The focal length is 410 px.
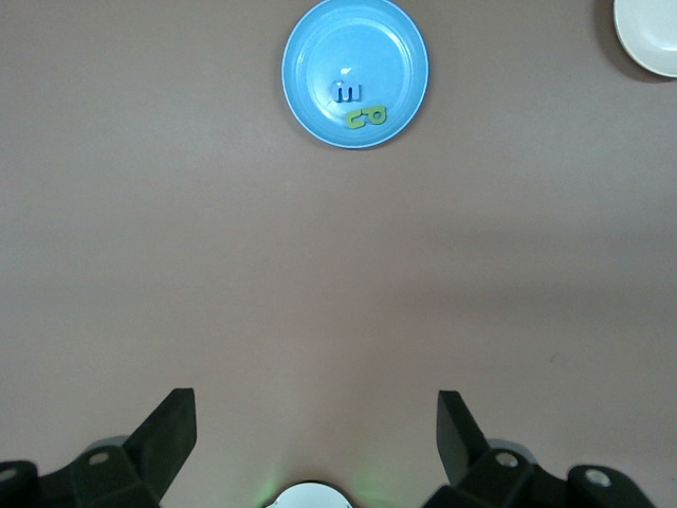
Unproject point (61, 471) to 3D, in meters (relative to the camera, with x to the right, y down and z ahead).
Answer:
(-0.074, 0.056, 0.107)

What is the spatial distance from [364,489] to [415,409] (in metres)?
0.177

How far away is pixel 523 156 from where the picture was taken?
59.2 cm

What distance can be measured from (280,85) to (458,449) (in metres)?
0.568

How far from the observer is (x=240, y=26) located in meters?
0.571

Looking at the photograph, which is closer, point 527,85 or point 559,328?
point 527,85

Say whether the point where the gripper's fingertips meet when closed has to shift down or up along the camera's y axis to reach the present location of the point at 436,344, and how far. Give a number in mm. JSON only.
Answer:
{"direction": "down", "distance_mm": 75}

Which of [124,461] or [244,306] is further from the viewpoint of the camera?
[244,306]

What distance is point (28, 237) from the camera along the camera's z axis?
64.2 centimetres

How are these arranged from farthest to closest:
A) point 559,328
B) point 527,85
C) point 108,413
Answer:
point 108,413 > point 559,328 > point 527,85

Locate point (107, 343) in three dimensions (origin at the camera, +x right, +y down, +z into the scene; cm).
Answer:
(-38.8, 14.0, 67.3)

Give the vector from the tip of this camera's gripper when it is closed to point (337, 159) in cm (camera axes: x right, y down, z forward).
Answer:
(0.5, -20.8, 43.8)

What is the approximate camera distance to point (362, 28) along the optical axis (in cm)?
55.8

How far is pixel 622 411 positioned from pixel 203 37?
86.7 centimetres

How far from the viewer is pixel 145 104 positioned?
0.595m

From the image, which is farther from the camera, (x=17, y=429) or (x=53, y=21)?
(x=17, y=429)

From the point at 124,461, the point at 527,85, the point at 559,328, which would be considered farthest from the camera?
the point at 559,328

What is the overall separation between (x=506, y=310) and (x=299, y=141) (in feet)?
1.338

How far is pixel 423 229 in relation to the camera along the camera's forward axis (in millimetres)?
618

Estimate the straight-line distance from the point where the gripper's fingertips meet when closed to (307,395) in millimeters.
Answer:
542

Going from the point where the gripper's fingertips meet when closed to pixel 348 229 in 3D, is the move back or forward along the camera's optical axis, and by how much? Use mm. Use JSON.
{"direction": "forward", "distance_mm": 458}

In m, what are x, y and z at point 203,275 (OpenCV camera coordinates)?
(-0.217, 0.027, 0.644)

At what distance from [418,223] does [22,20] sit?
25.00 inches

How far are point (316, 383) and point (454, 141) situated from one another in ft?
1.427

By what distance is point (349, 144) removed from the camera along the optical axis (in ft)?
1.904

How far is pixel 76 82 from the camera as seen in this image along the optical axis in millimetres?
593

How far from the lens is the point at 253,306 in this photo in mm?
651
